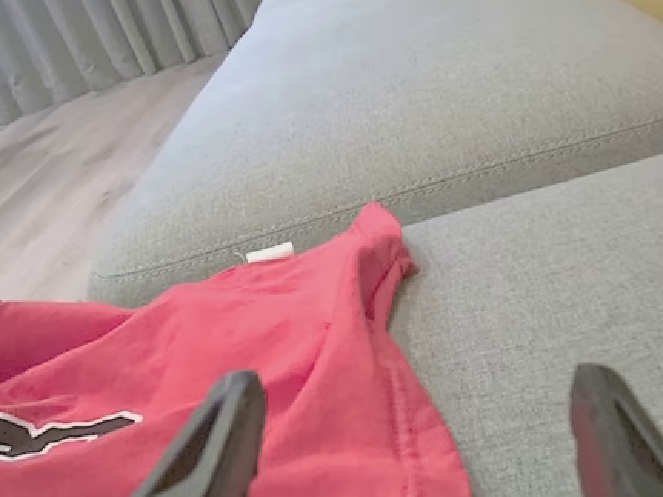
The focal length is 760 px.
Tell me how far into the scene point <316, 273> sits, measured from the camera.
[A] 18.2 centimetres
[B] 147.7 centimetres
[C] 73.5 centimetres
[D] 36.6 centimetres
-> D
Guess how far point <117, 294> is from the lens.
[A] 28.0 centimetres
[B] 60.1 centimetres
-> B
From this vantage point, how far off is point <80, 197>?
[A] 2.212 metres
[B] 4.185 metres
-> A
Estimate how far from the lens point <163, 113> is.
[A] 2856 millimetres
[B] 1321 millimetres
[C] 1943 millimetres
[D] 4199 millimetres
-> A
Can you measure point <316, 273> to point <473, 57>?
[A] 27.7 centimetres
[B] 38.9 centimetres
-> B
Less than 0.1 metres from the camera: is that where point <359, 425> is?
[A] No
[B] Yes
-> A
